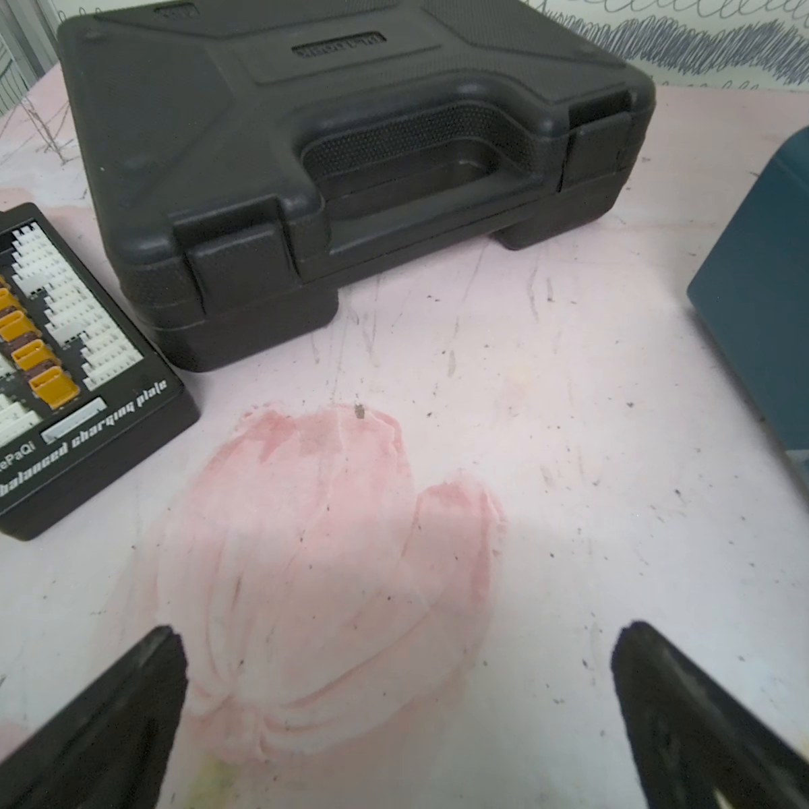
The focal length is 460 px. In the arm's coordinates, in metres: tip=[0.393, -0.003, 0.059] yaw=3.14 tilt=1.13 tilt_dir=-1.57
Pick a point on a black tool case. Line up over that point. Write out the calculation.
Black tool case: pixel (350, 161)
Spot straight below the gripper: (403, 682)
Offset right in the image ≈ -0.020 m
Offset up in the image ≈ 0.169 m
Image right, in the arm's axes = (cos(yaw), sin(yaw)) = (cos(3.14), sin(3.14)) = (-1.000, 0.002)
Image up, in the arm's axes = (-sin(yaw), cos(yaw)) = (-0.002, -1.000)
Move = offset right * image right + offset up * image up = -0.020 * (-1.000, 0.002) + 0.169 * (-0.002, -1.000) = (0.020, -0.169) m
New position = tip + move = (0.393, -0.003) + (0.020, -0.169) = (0.413, -0.172) m
Distance to move = sqrt(0.020^2 + (-0.169)^2) = 0.170 m
Lined up already (within 0.02 m)? 0.170 >= 0.02, so no
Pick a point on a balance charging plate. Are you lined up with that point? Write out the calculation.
Balance charging plate: pixel (28, 363)
Spot straight below the gripper: (403, 682)
Offset right in the image ≈ -0.134 m
Offset up in the image ≈ 0.090 m
Image right, in the arm's axes = (cos(yaw), sin(yaw)) = (cos(3.14), sin(3.14)) = (-1.000, 0.002)
Image up, in the arm's axes = (-sin(yaw), cos(yaw)) = (-0.002, -1.000)
Move = offset right * image right + offset up * image up = -0.134 * (-1.000, 0.002) + 0.090 * (-0.002, -1.000) = (0.134, -0.090) m
New position = tip + move = (0.393, -0.003) + (0.134, -0.090) = (0.527, -0.093) m
Distance to move = sqrt(0.134^2 + (-0.090)^2) = 0.161 m
Lined up (within 0.02 m)? 0.161 >= 0.02, so no
